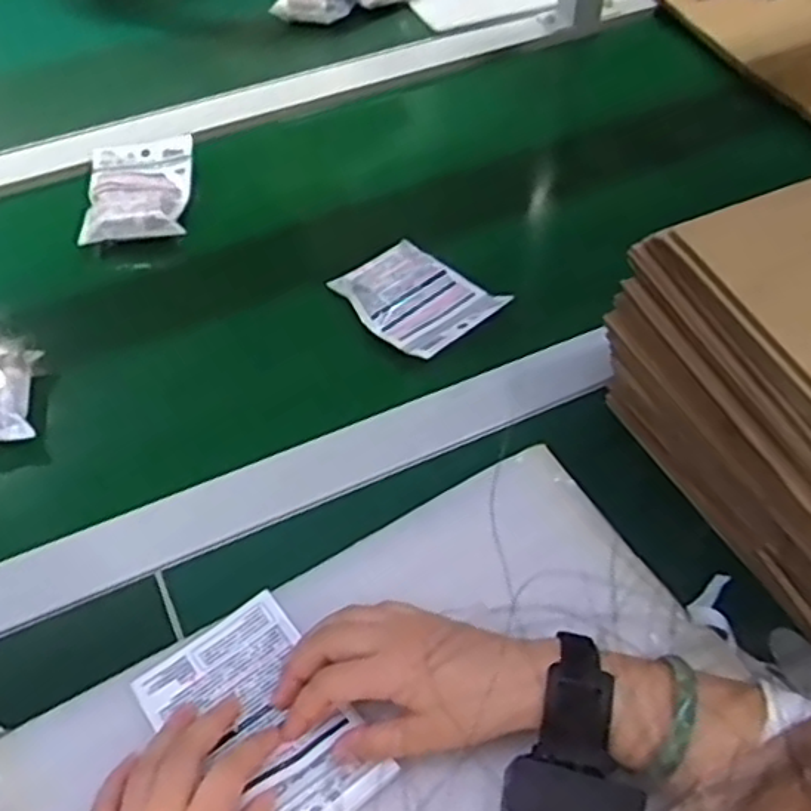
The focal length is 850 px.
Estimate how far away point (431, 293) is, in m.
0.695
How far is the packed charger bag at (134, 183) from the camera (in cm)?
79.7
